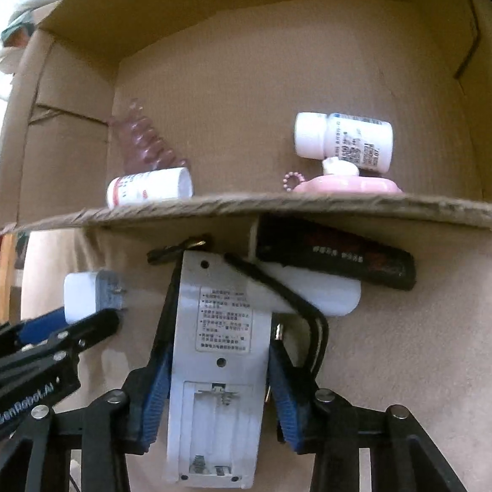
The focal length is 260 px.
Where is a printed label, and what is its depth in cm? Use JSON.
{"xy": [223, 315], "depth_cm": 10.7}
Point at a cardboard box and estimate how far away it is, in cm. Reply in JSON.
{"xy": [221, 68], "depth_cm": 13.6}
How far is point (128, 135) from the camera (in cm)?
17.6
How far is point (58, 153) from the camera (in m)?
0.148
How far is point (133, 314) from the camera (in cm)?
16.8
